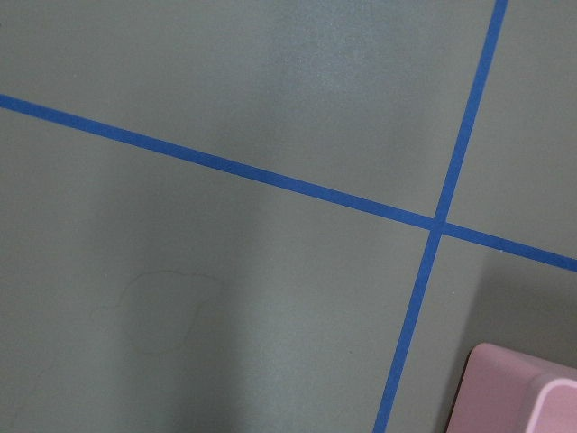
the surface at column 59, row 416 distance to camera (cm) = 33
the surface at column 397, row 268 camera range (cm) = 34
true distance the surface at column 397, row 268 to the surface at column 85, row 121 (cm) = 27
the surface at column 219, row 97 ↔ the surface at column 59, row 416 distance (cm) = 28
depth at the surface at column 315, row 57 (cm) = 33
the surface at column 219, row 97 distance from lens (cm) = 33
